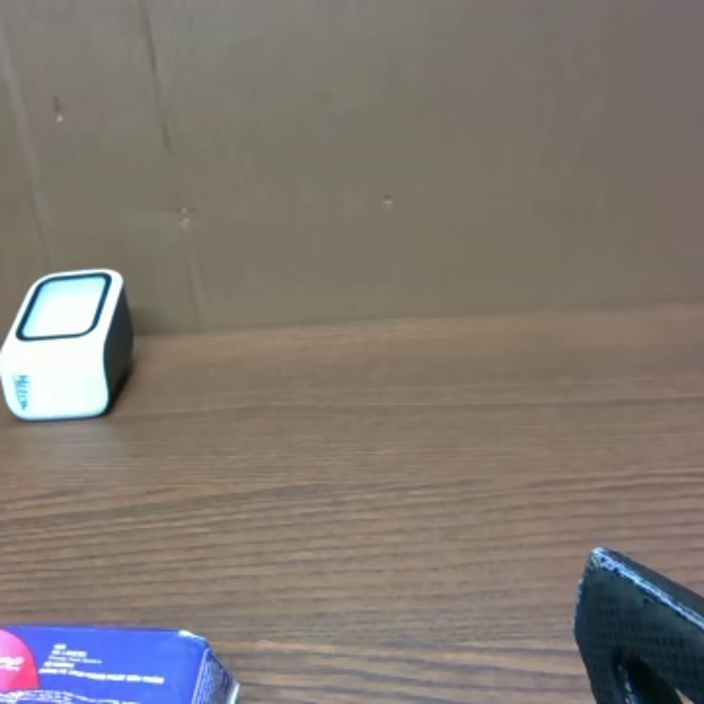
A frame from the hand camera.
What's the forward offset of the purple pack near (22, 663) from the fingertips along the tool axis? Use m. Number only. 0.091
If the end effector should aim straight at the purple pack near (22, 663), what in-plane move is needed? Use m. left 0.091, then down 0.132
